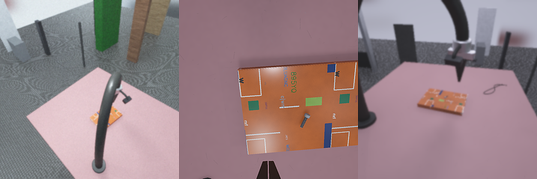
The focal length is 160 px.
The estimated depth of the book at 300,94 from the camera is 250 millimetres.
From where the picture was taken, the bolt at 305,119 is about 255 millimetres away.
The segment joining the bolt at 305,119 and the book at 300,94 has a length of 43 millimetres.
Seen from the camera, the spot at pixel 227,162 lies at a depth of 303 millimetres.
